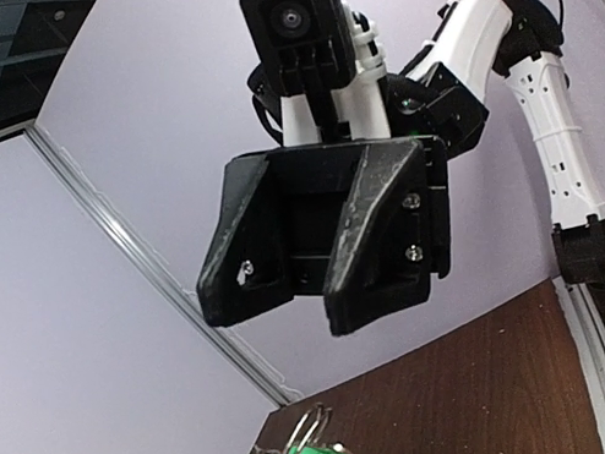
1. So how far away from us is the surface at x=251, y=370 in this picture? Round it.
It's roughly 37 in from the lens.
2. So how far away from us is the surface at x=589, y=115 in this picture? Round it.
It's roughly 20 in from the lens.
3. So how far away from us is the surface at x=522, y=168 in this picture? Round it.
It's roughly 22 in from the lens.
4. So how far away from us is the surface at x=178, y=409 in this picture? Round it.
It's roughly 30 in from the lens.
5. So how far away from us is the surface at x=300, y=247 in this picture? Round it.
It's roughly 7 in from the lens.
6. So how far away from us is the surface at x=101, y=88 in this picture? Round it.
It's roughly 30 in from the lens.
